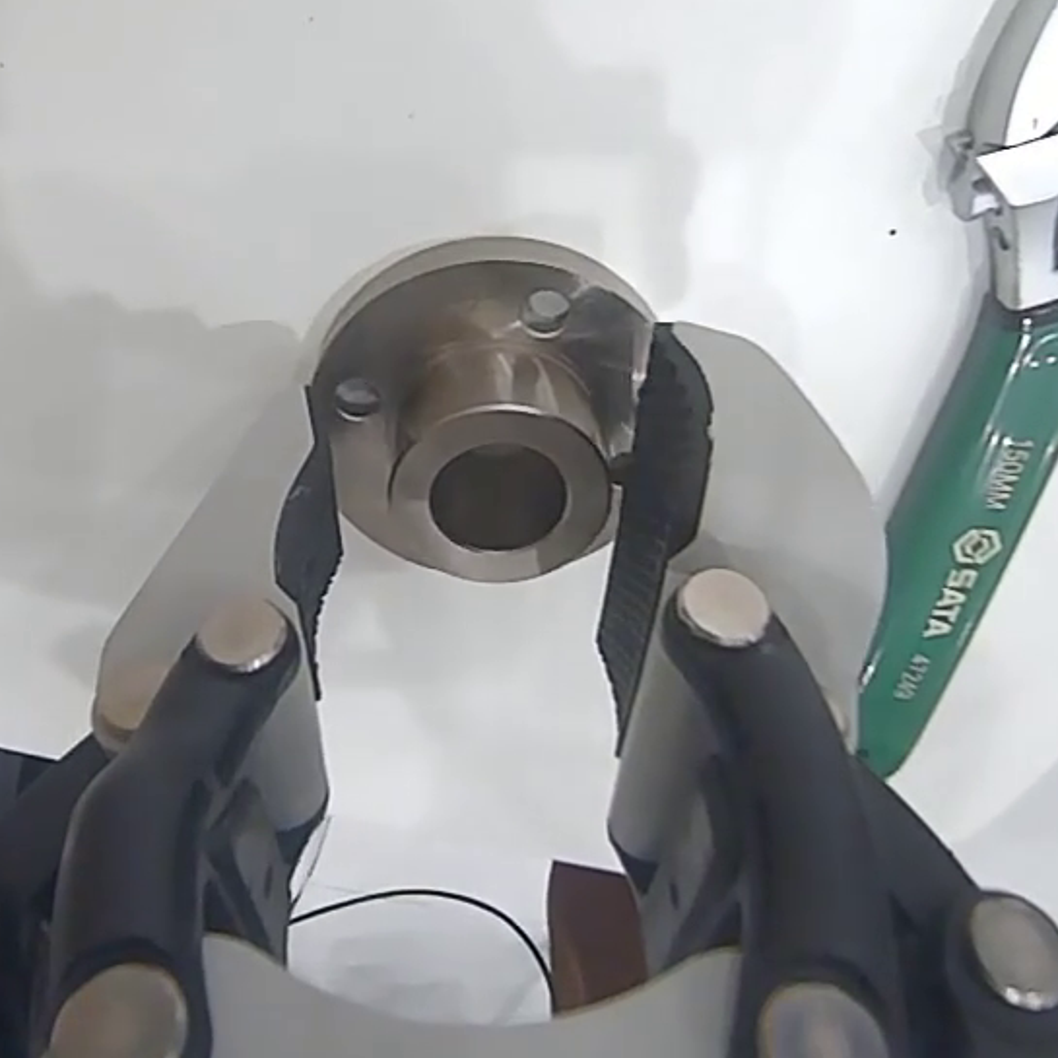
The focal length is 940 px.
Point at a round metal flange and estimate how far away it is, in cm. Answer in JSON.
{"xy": [480, 377], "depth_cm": 11.6}
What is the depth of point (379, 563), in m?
0.164
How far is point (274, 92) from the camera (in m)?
0.120
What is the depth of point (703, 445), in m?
0.103
